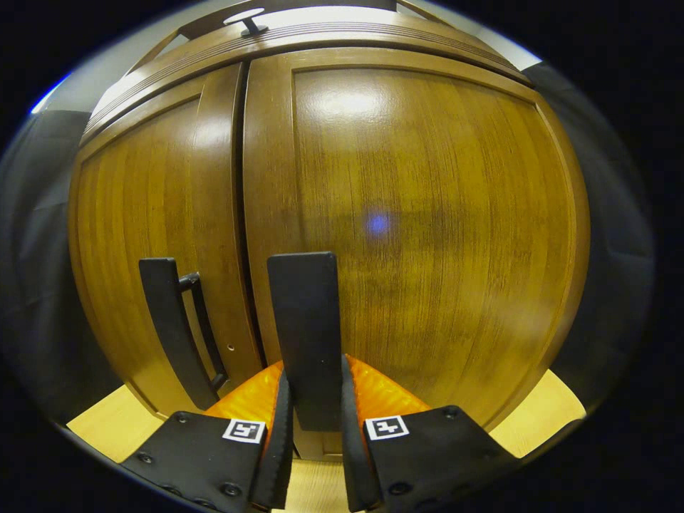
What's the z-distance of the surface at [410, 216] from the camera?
Approximately 12.1 cm.

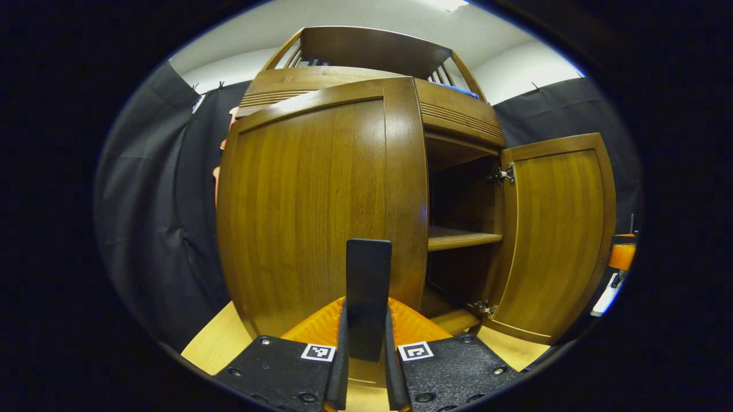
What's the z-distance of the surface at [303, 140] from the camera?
Approximately 18.0 cm.

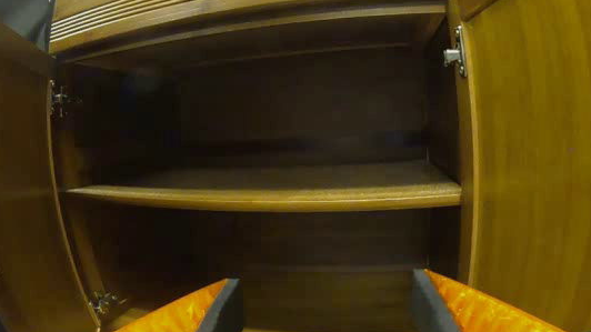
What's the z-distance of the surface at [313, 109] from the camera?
Approximately 75.0 cm.

